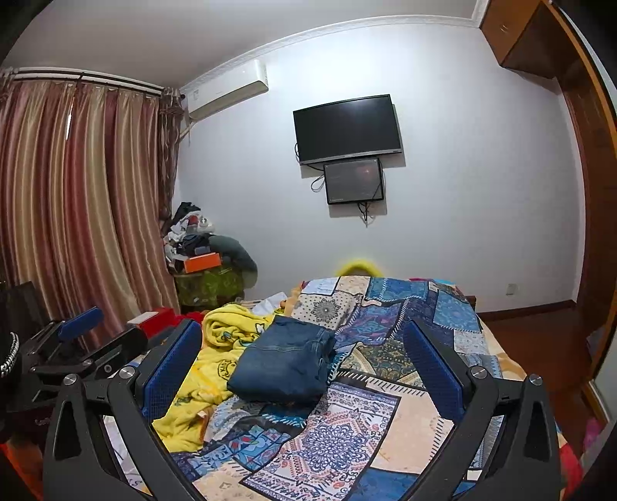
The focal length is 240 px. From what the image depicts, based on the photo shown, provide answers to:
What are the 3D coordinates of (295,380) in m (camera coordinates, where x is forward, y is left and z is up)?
(0.435, 0.010, -0.254)

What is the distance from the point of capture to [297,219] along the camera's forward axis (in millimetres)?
1769

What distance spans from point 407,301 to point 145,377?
82.2cm

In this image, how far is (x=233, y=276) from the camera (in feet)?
6.201

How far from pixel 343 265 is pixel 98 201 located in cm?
190.7

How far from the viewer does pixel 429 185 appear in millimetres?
1381

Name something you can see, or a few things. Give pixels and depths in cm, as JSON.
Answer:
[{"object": "patchwork quilt", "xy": [370, 409], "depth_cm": 38.6}, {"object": "crumpled yellow blanket", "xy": [216, 347], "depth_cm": 70.0}]

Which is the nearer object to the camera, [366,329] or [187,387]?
[187,387]

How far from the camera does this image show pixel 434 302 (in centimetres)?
76.5

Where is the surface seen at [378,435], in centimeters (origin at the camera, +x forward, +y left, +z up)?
(32.1, -14.0, -32.6)

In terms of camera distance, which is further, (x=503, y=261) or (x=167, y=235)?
(x=167, y=235)

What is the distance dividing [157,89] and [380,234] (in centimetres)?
246.3

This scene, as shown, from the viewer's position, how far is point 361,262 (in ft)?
5.495

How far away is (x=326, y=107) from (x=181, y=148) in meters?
1.497

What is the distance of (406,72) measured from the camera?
3.978 ft

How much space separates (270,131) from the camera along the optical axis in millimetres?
1674

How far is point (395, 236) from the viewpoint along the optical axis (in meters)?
1.549

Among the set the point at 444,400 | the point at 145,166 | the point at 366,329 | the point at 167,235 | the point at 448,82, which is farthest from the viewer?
the point at 167,235
